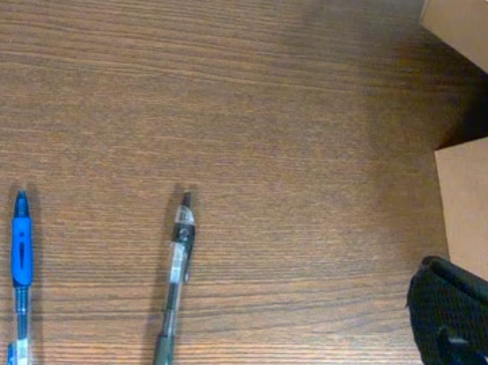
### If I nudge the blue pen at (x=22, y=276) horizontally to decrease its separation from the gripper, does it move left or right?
right

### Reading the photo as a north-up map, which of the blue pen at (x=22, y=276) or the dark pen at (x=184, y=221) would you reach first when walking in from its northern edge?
the dark pen

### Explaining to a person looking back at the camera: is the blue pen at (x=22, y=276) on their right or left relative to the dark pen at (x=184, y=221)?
right

